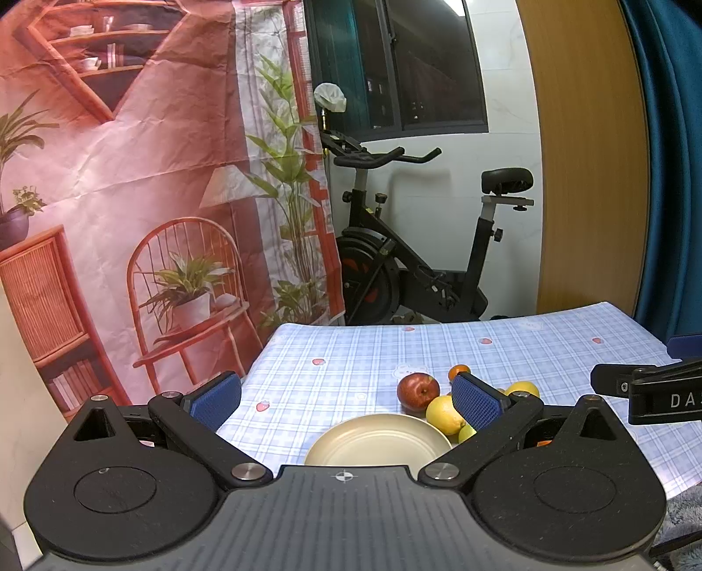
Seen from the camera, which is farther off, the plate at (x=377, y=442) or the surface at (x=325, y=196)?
I'd go with the surface at (x=325, y=196).

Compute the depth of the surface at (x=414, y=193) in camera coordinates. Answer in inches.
Roughly 62.1 in.

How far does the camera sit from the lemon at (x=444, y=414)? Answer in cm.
Roughly 42.0 cm.

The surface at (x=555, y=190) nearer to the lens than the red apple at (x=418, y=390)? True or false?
False

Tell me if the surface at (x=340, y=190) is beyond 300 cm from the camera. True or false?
False

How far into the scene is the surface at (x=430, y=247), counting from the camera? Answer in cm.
About 164.1 cm from the camera.

